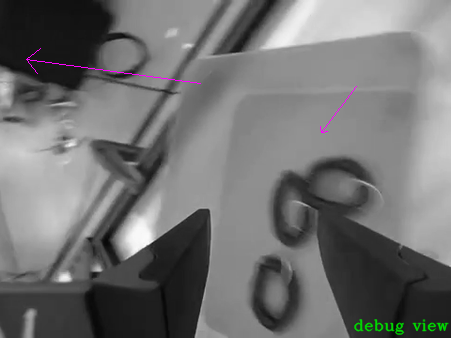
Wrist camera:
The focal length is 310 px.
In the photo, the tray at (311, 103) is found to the right of the gripper.
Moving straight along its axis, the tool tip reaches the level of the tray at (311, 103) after 17.5 cm.
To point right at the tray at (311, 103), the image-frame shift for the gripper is up.
